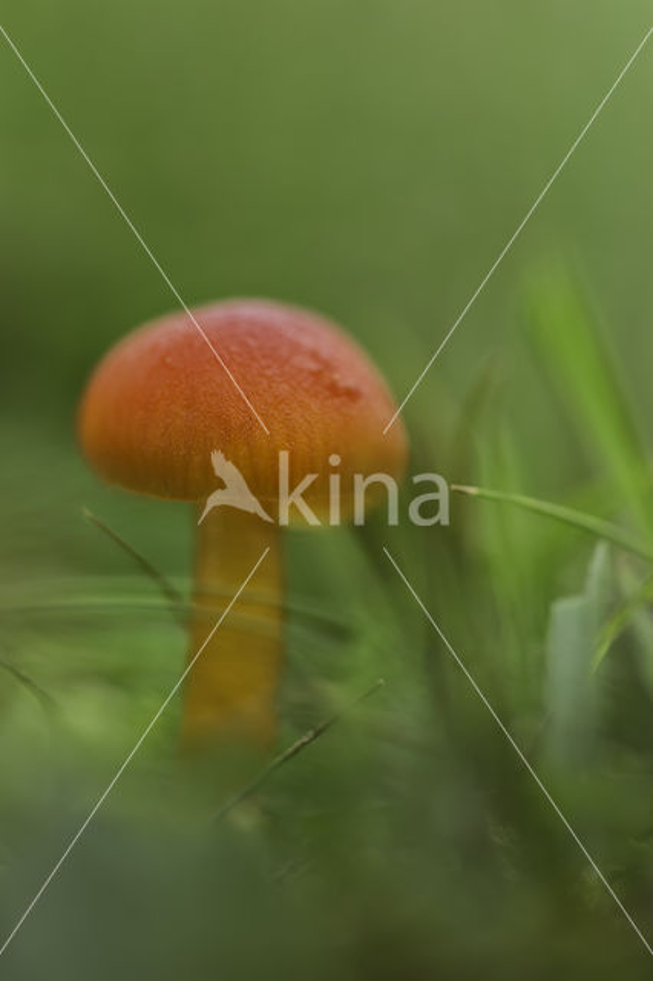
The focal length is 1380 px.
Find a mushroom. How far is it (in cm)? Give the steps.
Pixel: (223, 439)
Edges: (235, 736), (241, 301)
Apparent size = sqrt((241 - 235)^2 + (736 - 301)^2) = 435 px
Real size: about 3.7 cm
Distance from the camera = focal length * real size / apparent size = 1380 * 3.7 / 435 = 11.7 cm
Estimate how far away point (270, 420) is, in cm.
11.3
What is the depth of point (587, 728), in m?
0.101
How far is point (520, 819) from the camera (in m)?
0.097
